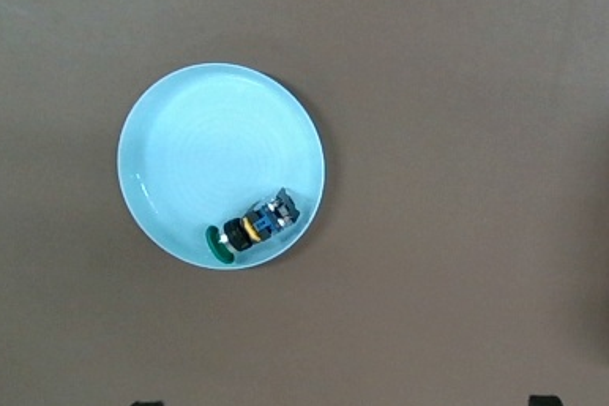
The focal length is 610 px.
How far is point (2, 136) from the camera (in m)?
0.560
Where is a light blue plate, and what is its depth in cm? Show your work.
Pixel: (218, 136)
Edge pixels: (146, 91), (296, 241)
Apparent span = sqrt((296 - 146)^2 + (241 - 91)^2) = 212 px
True span ≈ 18.5 cm
Distance = focal length * true span / apparent span = 610 * 18.5 / 212 = 53.2 cm
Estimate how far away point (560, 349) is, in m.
0.581
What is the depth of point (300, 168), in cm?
55.5
